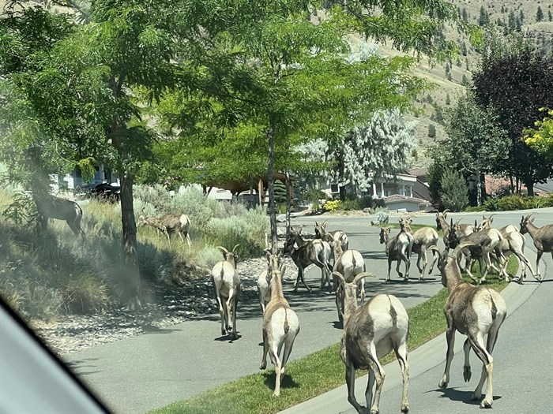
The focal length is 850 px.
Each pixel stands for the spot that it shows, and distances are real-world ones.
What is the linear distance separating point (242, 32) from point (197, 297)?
19.5 ft

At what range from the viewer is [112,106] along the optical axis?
1495 centimetres

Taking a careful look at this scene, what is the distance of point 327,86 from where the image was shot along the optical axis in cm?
2212

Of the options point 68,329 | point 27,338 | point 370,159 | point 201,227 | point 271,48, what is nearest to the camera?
point 27,338

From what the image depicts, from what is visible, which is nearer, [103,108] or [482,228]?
[103,108]

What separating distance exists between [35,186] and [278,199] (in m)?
49.8

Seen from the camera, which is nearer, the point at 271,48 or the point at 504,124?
the point at 271,48

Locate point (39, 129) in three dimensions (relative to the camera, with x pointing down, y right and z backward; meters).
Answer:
(-1.22, -3.73, -13.41)

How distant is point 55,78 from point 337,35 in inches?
291

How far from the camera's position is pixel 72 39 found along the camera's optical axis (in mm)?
14672

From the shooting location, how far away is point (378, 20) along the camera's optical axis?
837 inches

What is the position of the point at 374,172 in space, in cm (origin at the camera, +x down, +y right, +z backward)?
(-274, 776, -6731)

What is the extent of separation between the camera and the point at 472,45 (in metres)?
22.2

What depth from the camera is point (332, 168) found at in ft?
219

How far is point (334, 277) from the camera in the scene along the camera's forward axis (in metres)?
15.5

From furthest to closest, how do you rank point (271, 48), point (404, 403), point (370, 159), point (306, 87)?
point (370, 159) → point (306, 87) → point (271, 48) → point (404, 403)

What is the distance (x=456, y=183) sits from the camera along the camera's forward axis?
6188 cm

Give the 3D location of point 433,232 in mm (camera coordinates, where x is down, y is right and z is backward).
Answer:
(632, 3923, -21328)

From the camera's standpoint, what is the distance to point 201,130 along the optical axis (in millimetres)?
19250

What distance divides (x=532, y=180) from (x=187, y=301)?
53.8 metres

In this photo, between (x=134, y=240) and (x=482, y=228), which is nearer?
(x=134, y=240)

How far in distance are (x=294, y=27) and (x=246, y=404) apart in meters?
9.43

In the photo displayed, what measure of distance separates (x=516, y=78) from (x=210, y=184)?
37.4 m
